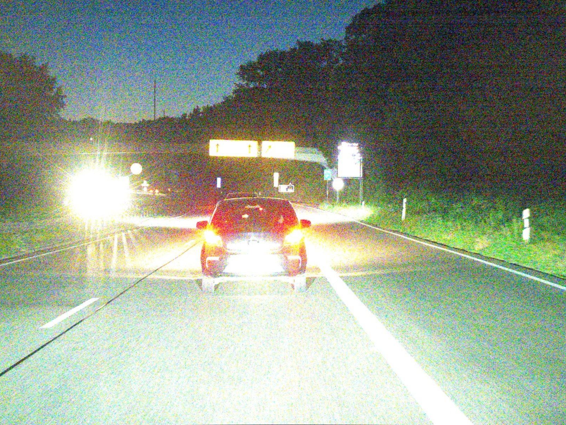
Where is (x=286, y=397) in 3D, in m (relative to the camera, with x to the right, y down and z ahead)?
(0.03, 1.38, 9.17)

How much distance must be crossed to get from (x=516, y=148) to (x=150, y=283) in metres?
22.8

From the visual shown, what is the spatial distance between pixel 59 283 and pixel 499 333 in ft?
34.3

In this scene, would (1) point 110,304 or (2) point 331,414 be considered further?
(1) point 110,304

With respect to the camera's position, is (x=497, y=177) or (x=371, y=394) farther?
(x=497, y=177)

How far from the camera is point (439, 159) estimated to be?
210 feet

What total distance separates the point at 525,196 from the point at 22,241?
15029 millimetres

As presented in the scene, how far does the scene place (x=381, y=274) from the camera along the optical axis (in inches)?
892

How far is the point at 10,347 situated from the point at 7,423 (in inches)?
168

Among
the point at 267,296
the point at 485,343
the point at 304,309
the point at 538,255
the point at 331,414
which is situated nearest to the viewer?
the point at 331,414

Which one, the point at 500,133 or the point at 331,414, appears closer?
the point at 331,414

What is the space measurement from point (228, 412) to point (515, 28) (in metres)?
32.4

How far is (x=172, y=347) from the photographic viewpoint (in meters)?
12.1

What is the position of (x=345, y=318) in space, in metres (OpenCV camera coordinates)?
(0.77, 1.29, 14.89)

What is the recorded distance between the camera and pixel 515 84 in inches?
1480

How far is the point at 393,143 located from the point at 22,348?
5857 cm

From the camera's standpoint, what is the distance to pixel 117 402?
29.6 feet

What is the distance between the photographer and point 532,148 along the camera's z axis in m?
38.6

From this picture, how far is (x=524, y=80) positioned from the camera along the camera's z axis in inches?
1482

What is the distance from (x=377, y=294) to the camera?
1825 centimetres

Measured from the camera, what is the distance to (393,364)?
1079 cm

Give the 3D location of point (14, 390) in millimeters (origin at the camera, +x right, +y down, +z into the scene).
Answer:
(-2103, 1383, 9489)

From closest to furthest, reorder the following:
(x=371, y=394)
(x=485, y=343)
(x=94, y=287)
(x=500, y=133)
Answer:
(x=371, y=394) < (x=485, y=343) < (x=94, y=287) < (x=500, y=133)
